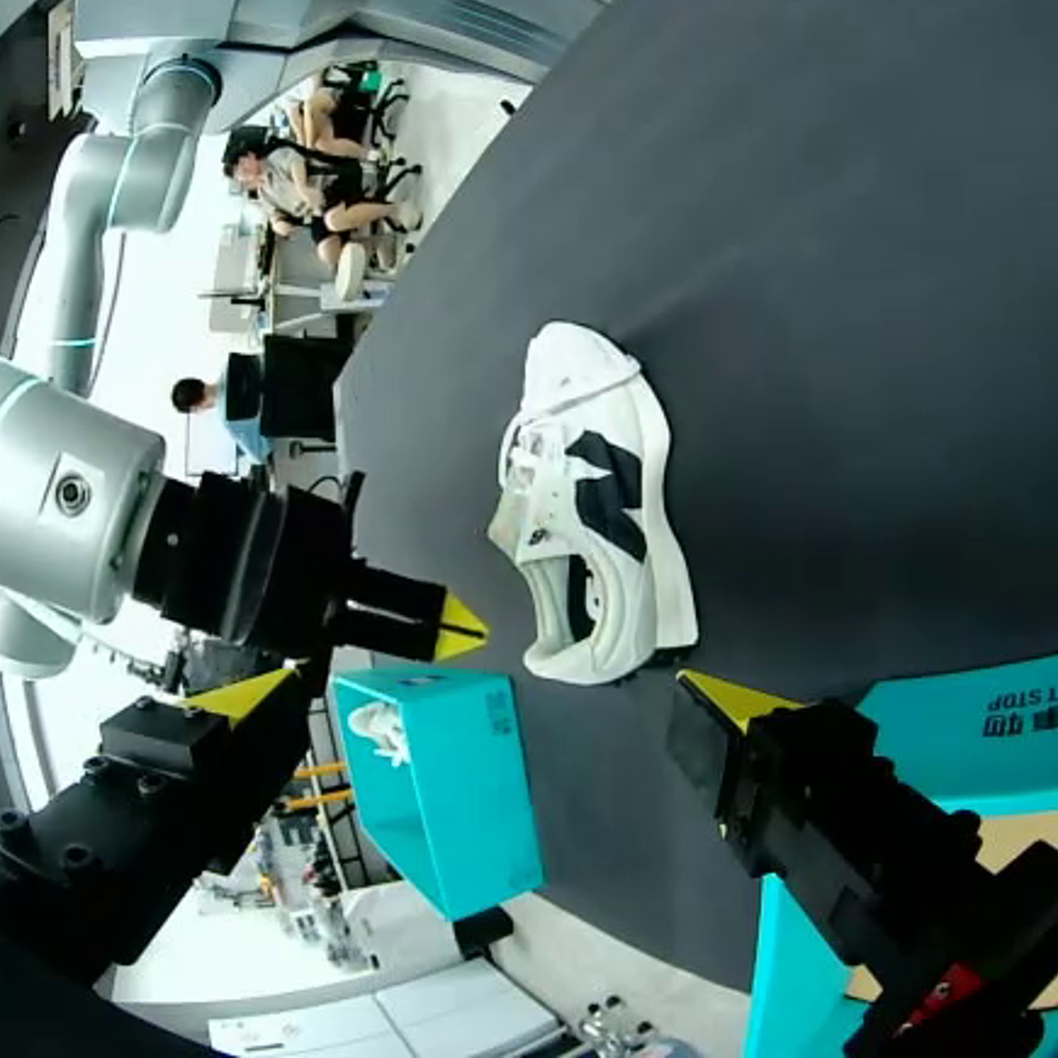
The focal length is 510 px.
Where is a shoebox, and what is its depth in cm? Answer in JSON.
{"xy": [448, 813], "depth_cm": 48.8}
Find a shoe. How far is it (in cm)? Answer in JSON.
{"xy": [582, 529], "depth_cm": 33.4}
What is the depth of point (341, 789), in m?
2.64
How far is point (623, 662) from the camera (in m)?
0.33
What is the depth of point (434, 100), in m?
2.54
